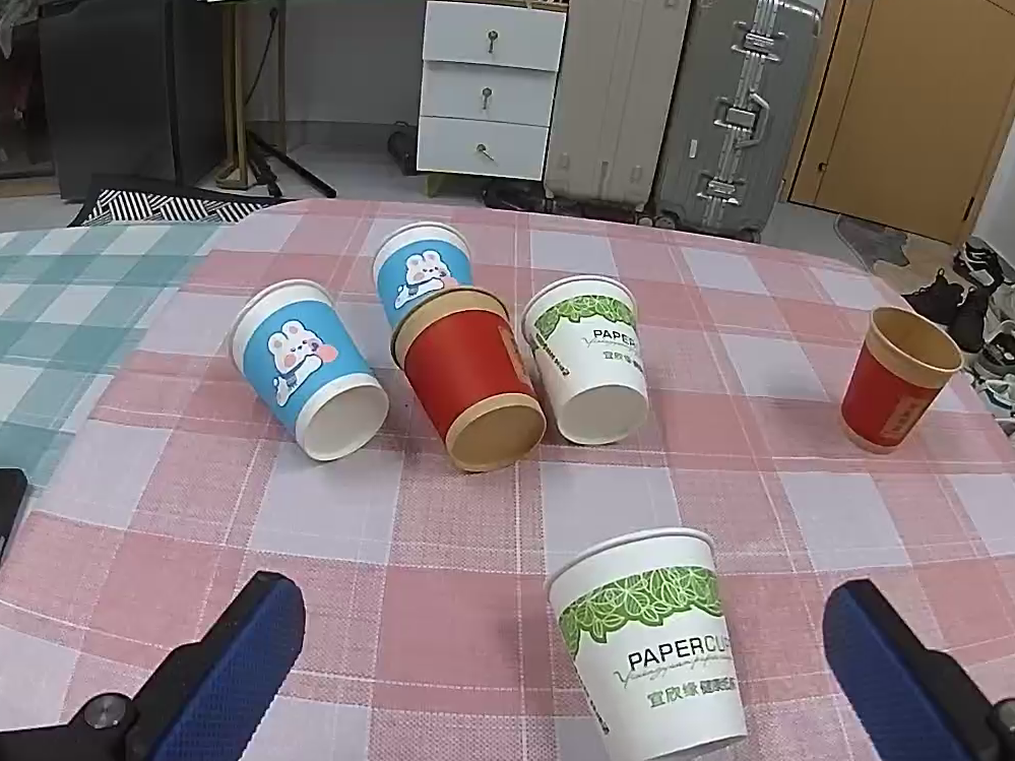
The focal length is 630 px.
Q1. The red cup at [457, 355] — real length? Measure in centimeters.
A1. Estimated 10.3 cm.

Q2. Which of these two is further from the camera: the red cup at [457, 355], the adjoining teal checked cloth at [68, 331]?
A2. The adjoining teal checked cloth is more distant.

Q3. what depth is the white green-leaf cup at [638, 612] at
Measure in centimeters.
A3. Approximately 22.0 cm.

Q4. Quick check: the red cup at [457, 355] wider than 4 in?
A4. no

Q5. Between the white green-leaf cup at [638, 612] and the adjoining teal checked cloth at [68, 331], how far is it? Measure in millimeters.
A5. It comes to 636 mm.

